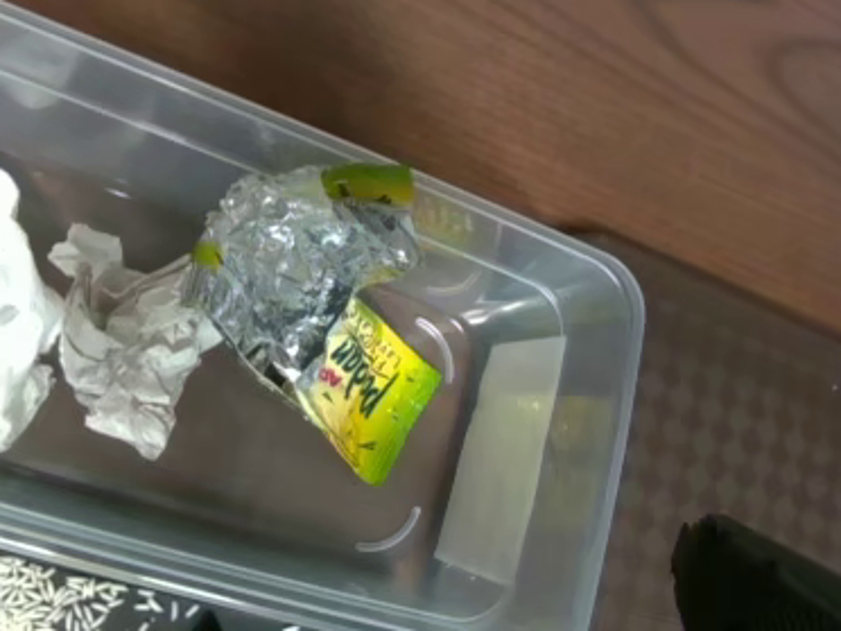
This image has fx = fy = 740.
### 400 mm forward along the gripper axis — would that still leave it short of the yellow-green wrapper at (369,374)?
No.

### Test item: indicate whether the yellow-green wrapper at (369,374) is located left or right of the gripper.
Right.

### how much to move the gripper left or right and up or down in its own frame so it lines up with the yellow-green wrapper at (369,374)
18 mm right / 86 mm down.

